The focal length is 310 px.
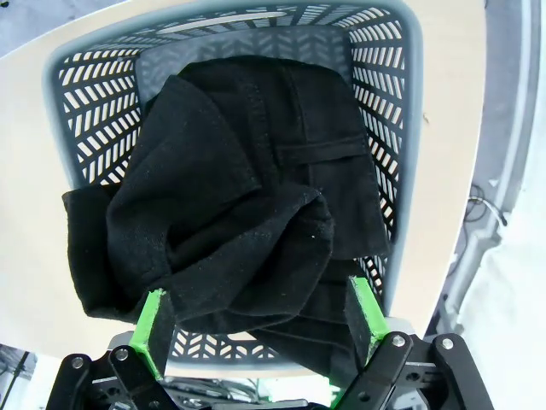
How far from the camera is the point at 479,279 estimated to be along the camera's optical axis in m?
1.44

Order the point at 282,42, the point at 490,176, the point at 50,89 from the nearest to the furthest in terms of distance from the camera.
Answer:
the point at 50,89, the point at 282,42, the point at 490,176

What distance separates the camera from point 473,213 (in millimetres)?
1372

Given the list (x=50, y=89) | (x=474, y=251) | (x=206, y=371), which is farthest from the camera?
(x=474, y=251)

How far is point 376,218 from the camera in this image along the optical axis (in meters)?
0.20

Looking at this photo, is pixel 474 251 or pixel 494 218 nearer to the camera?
pixel 494 218

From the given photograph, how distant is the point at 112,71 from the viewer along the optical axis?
21.3cm

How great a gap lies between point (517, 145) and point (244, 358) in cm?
154.2

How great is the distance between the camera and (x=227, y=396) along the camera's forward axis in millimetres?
791

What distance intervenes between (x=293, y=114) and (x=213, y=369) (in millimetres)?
248

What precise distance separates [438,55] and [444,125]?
73 millimetres

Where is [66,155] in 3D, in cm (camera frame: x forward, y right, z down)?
(16.8, -13.4, -3.6)

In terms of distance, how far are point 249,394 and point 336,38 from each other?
0.91m

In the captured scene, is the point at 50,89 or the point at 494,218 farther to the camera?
the point at 494,218

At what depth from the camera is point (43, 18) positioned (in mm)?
862

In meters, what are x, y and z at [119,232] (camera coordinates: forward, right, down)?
(0.143, -0.078, 0.011)

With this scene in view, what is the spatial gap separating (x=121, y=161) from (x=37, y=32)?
4.285 ft

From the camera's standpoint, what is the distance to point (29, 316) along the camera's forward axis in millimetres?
464

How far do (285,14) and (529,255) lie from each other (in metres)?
1.55

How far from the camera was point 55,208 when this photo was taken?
0.33 metres

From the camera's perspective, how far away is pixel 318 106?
0.658ft

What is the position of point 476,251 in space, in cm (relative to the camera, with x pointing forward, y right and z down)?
(146.2, 112.6, 22.5)
